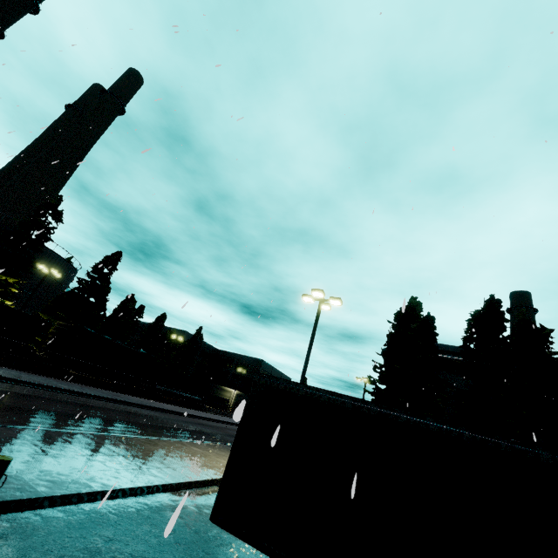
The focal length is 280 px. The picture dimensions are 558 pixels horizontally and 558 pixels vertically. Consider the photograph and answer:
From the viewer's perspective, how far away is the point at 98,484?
23.6ft

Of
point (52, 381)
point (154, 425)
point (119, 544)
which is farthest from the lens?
point (52, 381)

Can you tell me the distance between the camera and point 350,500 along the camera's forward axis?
4.31m

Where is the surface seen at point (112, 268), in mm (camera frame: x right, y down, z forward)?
(-24760, -1487, 41375)

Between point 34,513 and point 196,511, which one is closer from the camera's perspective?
point 34,513

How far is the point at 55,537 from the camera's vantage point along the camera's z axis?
500 cm

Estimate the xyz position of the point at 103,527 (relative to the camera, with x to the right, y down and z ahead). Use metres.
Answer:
(-3.62, 5.13, 5.75)

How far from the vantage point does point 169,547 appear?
580cm

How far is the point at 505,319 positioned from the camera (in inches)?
701

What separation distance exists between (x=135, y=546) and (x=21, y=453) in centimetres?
459

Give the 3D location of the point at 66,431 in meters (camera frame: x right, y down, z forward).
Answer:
(-8.16, 5.85, 10.72)

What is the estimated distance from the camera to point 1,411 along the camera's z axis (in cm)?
1152

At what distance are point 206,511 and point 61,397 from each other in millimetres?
16855

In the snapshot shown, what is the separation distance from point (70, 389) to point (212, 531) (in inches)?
826

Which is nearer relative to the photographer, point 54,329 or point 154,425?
point 154,425

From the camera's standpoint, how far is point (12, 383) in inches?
708

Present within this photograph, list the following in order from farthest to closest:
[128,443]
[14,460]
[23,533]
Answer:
[128,443] → [14,460] → [23,533]

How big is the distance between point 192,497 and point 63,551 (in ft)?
15.8

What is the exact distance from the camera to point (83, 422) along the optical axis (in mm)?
14195

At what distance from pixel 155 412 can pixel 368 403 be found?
27.9m

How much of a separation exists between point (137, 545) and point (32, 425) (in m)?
9.03

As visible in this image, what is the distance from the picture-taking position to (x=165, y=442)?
14367mm

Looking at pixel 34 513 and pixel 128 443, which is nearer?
pixel 34 513
